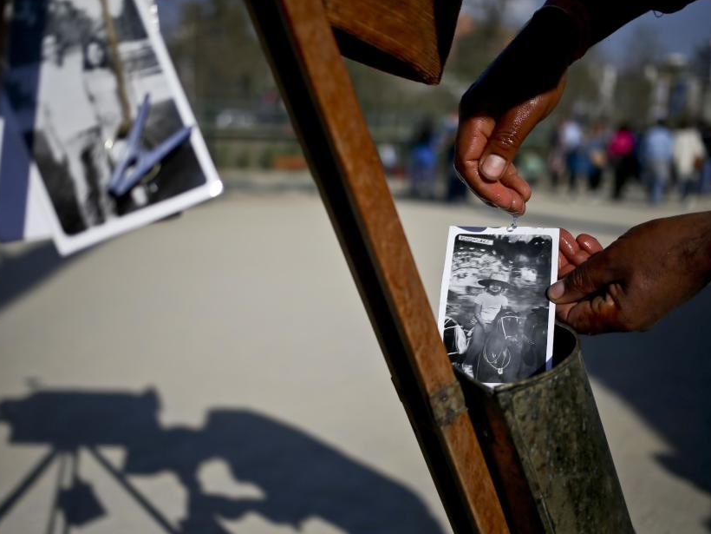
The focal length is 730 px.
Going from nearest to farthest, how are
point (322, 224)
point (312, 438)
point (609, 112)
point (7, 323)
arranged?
1. point (312, 438)
2. point (7, 323)
3. point (322, 224)
4. point (609, 112)

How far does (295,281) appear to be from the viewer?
7193 mm

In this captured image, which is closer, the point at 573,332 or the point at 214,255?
the point at 573,332

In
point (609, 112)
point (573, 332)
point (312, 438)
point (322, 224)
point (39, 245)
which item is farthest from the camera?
point (609, 112)

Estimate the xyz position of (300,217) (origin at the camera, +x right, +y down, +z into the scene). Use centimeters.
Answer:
(-90, -80, 1188)

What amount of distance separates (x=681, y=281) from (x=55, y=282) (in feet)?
23.2

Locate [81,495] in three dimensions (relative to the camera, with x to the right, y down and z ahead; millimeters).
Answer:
(-1189, 991, 3175)

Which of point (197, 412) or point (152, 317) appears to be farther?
point (152, 317)

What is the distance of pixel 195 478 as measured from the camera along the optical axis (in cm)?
330

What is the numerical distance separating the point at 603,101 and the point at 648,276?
3839cm

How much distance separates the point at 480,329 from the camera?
118 cm

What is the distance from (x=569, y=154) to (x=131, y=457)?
525 inches

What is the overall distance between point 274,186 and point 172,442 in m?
12.7

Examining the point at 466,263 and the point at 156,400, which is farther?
the point at 156,400

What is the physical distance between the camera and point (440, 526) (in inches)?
115

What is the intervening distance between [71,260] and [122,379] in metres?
4.13

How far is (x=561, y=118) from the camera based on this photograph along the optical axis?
71.6ft

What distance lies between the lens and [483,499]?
1053 millimetres

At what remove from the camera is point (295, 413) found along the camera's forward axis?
4.02m

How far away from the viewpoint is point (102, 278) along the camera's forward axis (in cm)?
740

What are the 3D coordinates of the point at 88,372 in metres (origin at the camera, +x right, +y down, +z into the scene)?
(-1.73, 0.68, 4.72)

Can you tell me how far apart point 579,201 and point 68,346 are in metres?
11.4

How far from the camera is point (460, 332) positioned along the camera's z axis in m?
1.19
